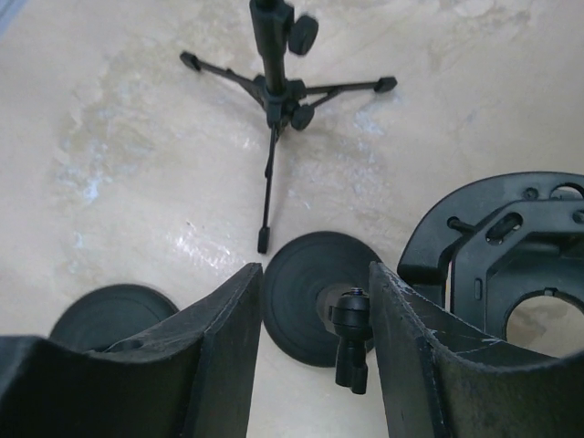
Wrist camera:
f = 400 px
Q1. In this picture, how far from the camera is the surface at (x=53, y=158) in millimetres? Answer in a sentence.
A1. The depth is 363 mm.

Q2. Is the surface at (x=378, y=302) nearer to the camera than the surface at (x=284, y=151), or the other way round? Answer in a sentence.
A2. That would be the surface at (x=378, y=302).

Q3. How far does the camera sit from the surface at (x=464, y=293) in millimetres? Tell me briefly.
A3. Depth: 118 mm.

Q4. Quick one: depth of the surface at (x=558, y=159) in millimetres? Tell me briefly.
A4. 353 mm.

